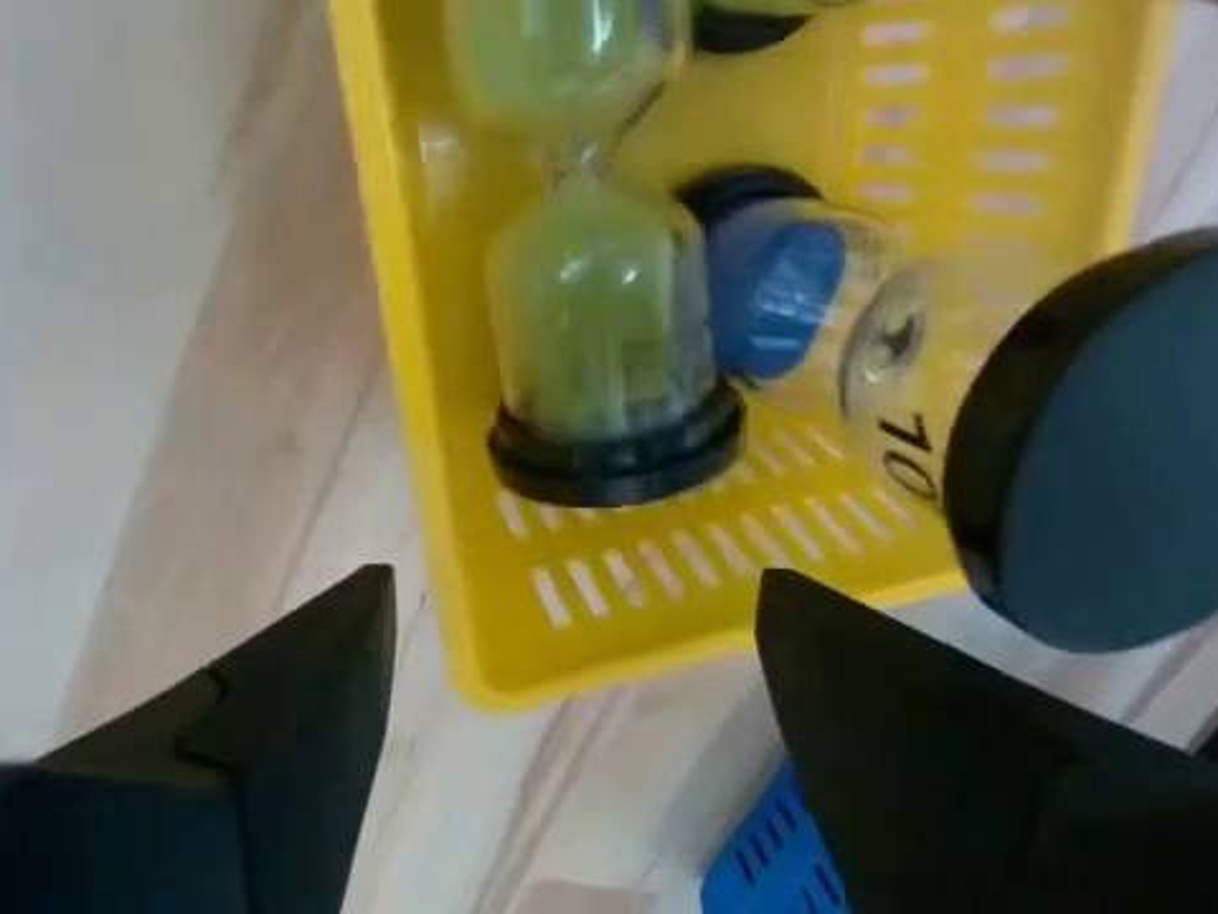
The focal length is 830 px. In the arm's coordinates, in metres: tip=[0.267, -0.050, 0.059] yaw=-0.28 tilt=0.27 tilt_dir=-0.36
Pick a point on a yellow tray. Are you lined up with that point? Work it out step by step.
Yellow tray: pixel (706, 549)
Spot straight below the gripper: (505, 492)
Error right in the picture ≈ 0.037 m
Error up in the picture ≈ -0.013 m
Picture right, in the arm's axes = (cos(yaw), sin(yaw)) = (cos(-0.28), sin(-0.28)) = (0.961, -0.276)
Picture up, in the arm's axes = (-sin(yaw), cos(yaw)) = (0.276, 0.961)
Move = error right × picture right + error up × picture up = 0.037 × (0.961, -0.276) + (-0.013) × (0.276, 0.961) = (0.032, -0.023) m
New position = tip + move = (0.267, -0.050) + (0.032, -0.023) = (0.299, -0.073) m
Length of the move = √(0.032² + (-0.023)²) = 0.039 m
Lined up (within 0.02 m)? 0.039 ≥ 0.02, so no
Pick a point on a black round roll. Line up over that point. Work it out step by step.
Black round roll: pixel (1130, 437)
Spot straight below the gripper: (505, 492)
Error right in the picture ≈ 0.046 m
Error up in the picture ≈ 0.030 m
Picture right, in the arm's axes = (cos(yaw), sin(yaw)) = (cos(-0.28), sin(-0.28)) = (0.961, -0.276)
Picture up, in the arm's axes = (-sin(yaw), cos(yaw)) = (0.276, 0.961)
Move = error right × picture right + error up × picture up = 0.046 × (0.961, -0.276) + 0.030 × (0.276, 0.961) = (0.052, 0.016) m
New position = tip + move = (0.267, -0.050) + (0.052, 0.016) = (0.319, -0.034) m
Length of the move = √(0.052² + 0.016²) = 0.054 m
Lined up before moving (within 0.02 m)? 0.054 ≥ 0.02, so no
